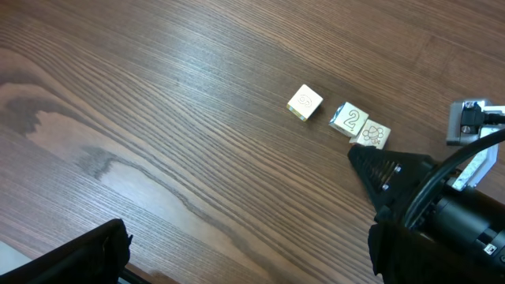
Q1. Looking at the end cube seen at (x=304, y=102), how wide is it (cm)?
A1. Somewhere near 2.9 centimeters.

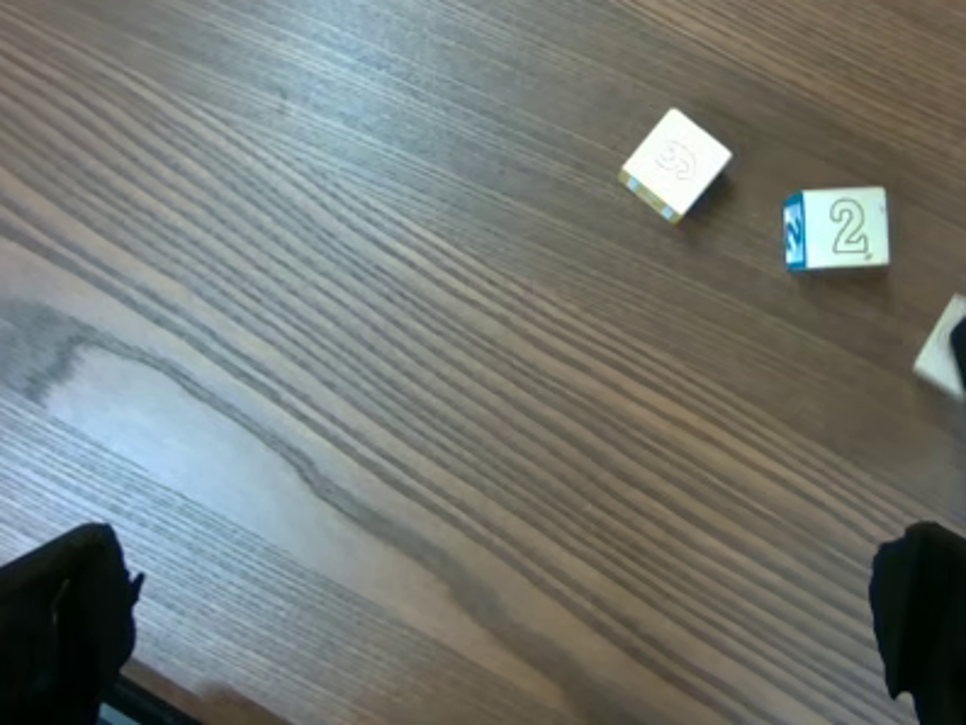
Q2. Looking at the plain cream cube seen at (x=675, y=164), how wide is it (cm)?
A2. Somewhere near 3.0 centimeters.

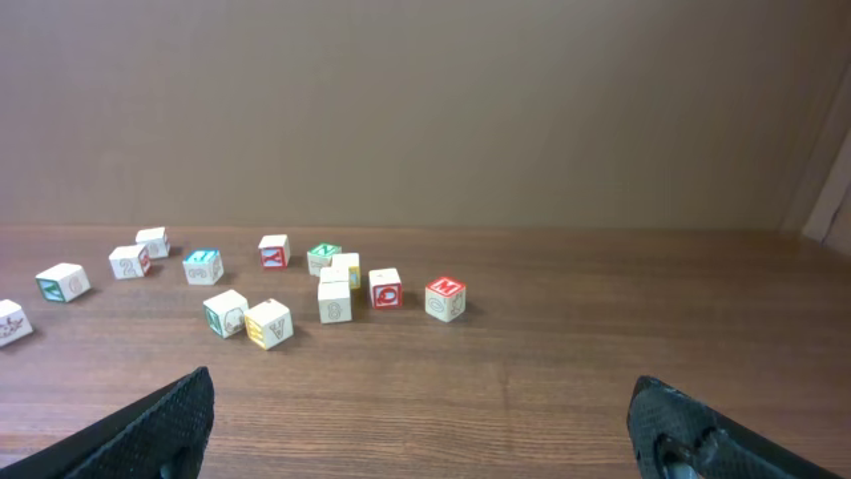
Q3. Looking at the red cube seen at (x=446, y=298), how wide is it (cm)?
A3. Somewhere near 4.1 centimeters.

